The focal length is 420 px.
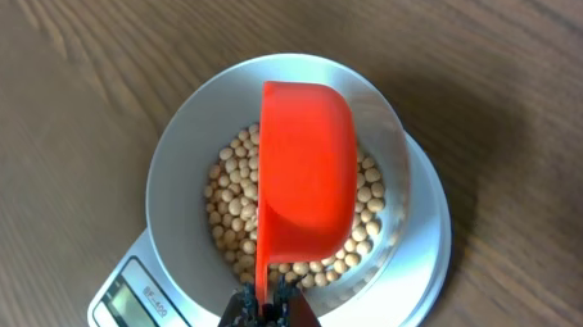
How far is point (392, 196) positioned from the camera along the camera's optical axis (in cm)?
18.4

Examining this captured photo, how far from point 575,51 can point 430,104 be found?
7.6 cm

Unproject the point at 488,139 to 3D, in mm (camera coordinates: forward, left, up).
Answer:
(236, -106, 13)

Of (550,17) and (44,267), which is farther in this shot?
(44,267)

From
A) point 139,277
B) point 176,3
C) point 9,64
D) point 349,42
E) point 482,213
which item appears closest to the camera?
point 482,213

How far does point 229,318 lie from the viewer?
0.274 feet

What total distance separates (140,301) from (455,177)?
0.200 m

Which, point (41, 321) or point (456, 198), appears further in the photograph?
point (41, 321)

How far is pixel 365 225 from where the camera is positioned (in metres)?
0.194

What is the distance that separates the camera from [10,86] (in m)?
0.378

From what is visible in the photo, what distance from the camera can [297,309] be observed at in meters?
0.079

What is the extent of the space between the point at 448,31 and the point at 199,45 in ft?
0.572

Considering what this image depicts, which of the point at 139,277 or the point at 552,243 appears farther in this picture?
the point at 139,277

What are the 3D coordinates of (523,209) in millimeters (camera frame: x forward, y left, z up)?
(221, -117, -24)

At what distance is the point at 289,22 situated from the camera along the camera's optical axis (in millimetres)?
297

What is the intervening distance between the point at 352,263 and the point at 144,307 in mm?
142

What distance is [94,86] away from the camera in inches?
13.46

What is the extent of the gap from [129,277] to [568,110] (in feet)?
0.879

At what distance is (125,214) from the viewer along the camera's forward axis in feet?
0.972

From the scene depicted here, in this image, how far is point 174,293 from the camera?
242 millimetres

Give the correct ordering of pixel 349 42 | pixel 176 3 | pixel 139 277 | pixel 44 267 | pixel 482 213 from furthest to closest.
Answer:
pixel 176 3
pixel 44 267
pixel 349 42
pixel 139 277
pixel 482 213

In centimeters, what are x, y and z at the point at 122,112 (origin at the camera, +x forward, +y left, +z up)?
(32.4, 13.5, 4.1)

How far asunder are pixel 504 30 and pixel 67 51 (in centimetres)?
34.5
